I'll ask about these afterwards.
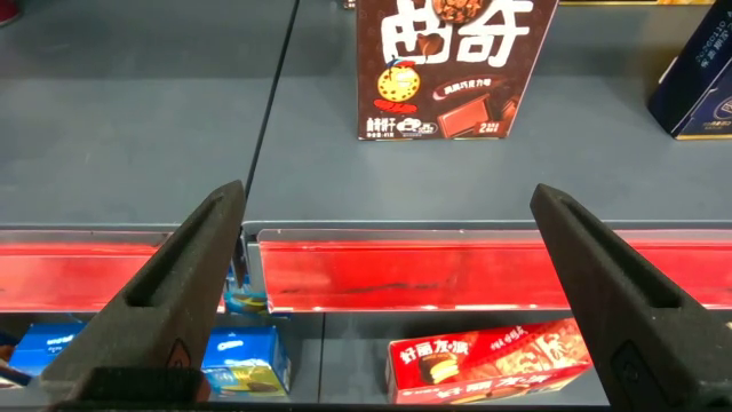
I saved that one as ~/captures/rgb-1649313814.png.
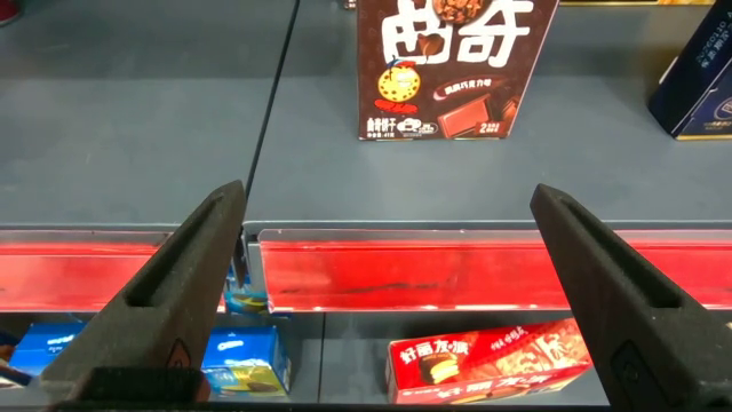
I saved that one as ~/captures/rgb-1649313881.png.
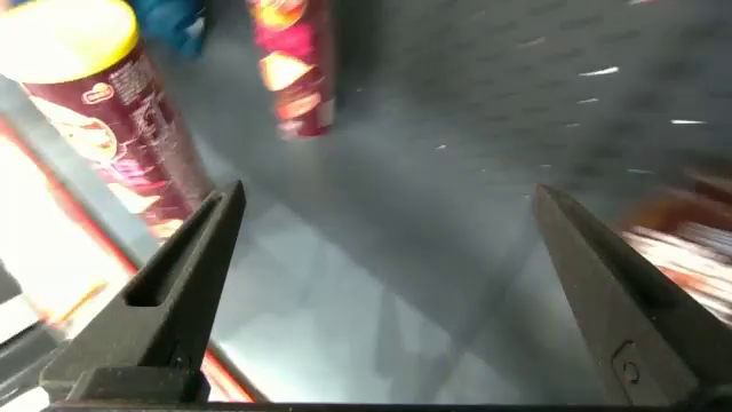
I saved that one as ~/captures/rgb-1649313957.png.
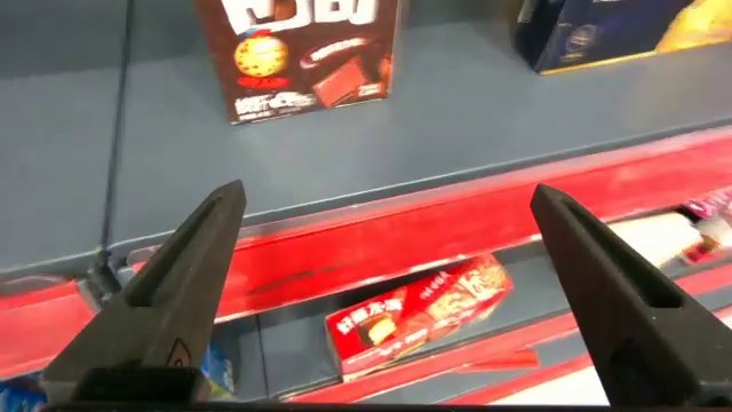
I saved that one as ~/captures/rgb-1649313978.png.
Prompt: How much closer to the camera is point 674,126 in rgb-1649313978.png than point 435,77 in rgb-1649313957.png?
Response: 16.3 centimeters.

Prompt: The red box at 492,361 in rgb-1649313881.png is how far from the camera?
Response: Around 44.0 centimeters.

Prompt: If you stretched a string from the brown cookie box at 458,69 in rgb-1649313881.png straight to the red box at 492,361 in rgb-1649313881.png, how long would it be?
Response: Around 37.3 centimeters.

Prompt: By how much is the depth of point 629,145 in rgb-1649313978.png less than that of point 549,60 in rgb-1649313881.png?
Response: 7.3 centimeters.

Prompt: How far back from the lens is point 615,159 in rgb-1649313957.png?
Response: Around 31.4 centimeters.

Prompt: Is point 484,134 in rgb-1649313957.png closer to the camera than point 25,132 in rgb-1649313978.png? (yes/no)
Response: No.

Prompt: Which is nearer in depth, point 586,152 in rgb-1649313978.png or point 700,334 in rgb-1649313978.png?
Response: Point 700,334 in rgb-1649313978.png.

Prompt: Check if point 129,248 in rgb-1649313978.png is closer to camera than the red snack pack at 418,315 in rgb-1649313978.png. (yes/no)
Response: Yes.

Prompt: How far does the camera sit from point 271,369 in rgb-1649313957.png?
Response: Around 30.6 centimeters.

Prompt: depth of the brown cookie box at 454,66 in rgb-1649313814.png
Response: Around 18.5 centimeters.

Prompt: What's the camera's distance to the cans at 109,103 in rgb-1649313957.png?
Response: Around 20.3 centimeters.

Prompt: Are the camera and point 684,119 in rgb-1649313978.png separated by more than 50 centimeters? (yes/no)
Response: No.

